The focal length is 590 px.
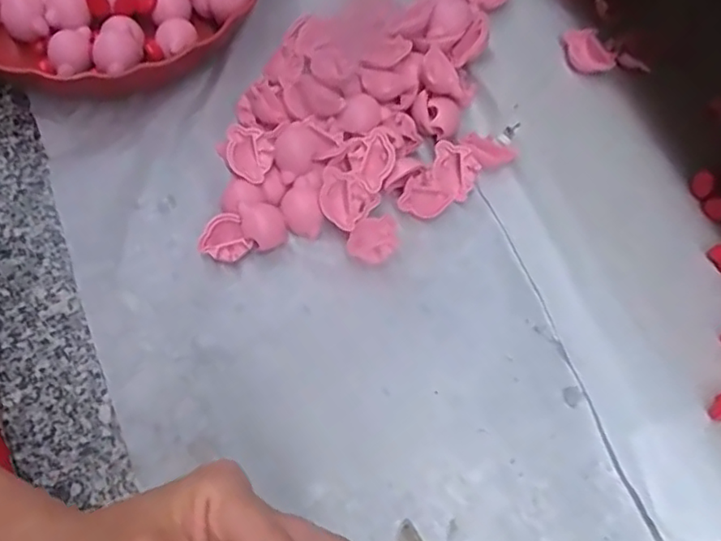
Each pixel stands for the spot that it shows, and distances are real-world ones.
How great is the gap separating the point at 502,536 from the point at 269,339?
0.17m

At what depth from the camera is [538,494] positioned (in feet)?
1.12

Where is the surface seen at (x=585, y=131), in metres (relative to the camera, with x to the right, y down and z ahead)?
(0.144, -0.089, 0.432)

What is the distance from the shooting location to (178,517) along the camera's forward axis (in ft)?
0.62

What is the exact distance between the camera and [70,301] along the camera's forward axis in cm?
33.5

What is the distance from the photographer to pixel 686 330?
1.249 ft

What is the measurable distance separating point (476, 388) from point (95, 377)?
0.22m

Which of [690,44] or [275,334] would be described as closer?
[275,334]

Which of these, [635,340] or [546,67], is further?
[546,67]

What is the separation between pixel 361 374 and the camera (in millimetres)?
341

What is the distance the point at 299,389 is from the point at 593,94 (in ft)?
0.93

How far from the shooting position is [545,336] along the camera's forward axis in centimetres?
37.2

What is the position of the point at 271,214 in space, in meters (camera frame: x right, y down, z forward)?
(-0.057, -0.034, 0.365)

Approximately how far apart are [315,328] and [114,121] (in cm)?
20.0

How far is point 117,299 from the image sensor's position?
33.8 cm

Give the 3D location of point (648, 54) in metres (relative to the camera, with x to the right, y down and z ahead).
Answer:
(0.188, -0.141, 0.452)

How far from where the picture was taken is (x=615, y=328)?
379 millimetres

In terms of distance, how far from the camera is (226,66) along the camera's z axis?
0.41 meters

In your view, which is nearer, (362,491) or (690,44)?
(362,491)

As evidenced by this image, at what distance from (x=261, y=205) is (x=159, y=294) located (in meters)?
0.08

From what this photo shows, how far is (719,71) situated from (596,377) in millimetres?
232

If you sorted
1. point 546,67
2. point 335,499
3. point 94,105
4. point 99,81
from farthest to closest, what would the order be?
1. point 546,67
2. point 94,105
3. point 99,81
4. point 335,499

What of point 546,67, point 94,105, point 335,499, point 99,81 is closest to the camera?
point 335,499
